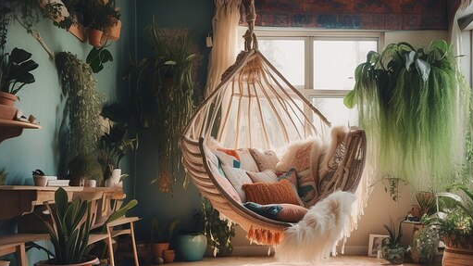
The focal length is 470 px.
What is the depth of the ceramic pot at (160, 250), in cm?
393.4
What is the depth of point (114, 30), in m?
3.303
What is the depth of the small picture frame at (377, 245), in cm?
418.4
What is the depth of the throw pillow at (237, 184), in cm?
313.3
